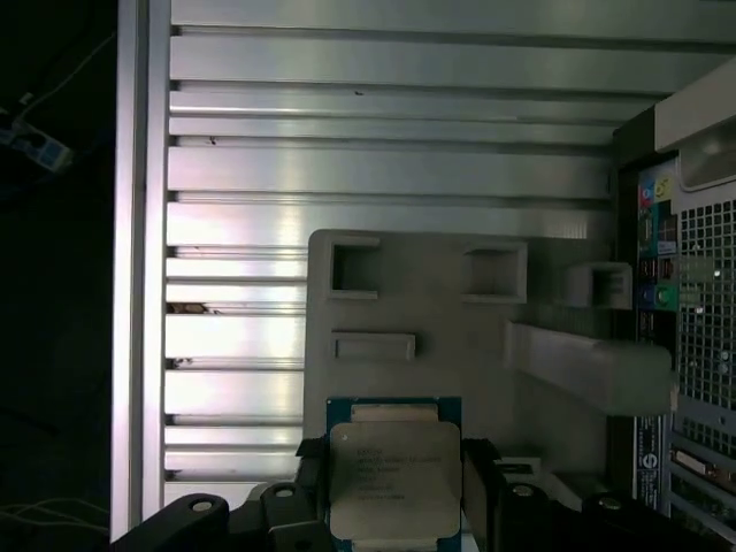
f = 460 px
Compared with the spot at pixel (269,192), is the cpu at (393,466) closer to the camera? Yes
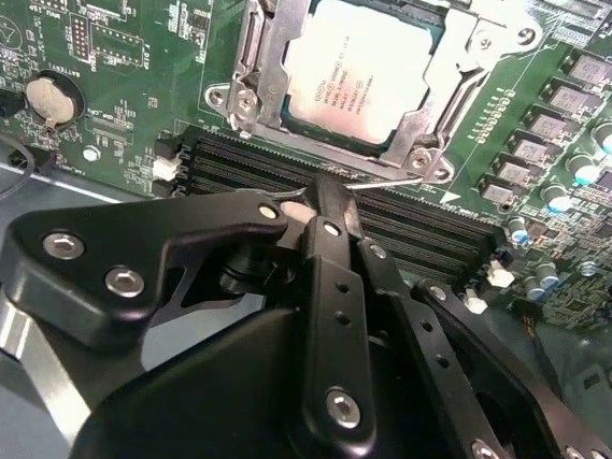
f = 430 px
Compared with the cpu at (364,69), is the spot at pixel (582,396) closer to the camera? No
